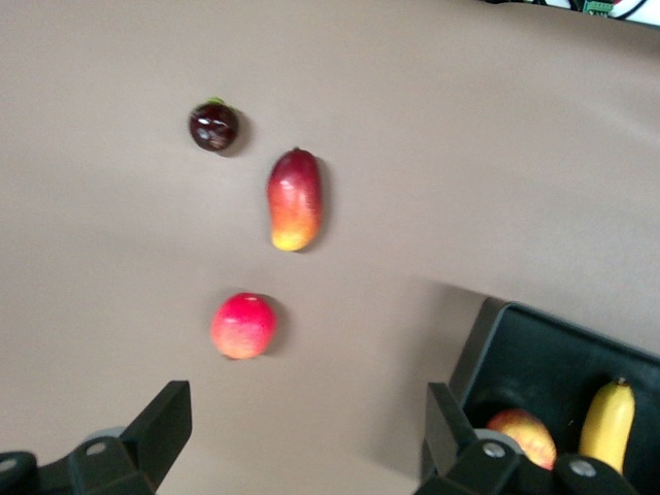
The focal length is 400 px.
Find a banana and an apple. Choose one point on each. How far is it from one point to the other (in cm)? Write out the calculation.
Banana: at (608, 423), depth ≈ 43.4 cm
Apple: at (243, 324), depth ≈ 46.7 cm
Difference in the image plane ≈ 41.9 cm
Depth difference = 46.7 − 43.4 = 3.3 cm
Total distance = √(difference in the image plane² + depth difference²) = √(41.9² + 3.3²) = 42.0 cm
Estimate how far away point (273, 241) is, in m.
0.49
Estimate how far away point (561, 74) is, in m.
0.46
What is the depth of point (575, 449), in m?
0.48
